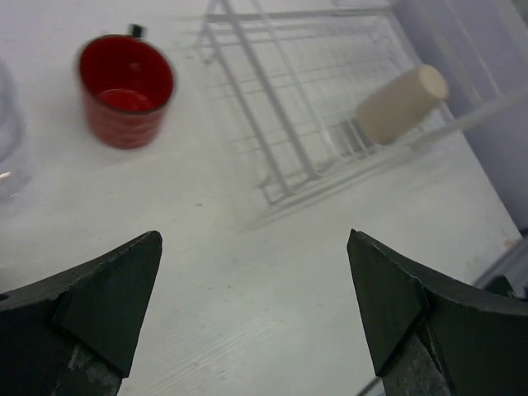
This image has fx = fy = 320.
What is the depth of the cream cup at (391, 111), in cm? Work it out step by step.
True size ≈ 13.0 cm
Endpoints: (363, 132), (442, 76)
Size in pixels = √((442 - 363)² + (132 - 76)²) = 97 px
Depth = focal length · true size / size in pixels = 320 · 13.0 / 97 = 42.9 cm
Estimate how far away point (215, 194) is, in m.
0.388
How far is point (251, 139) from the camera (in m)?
0.436
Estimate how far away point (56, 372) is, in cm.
7.5
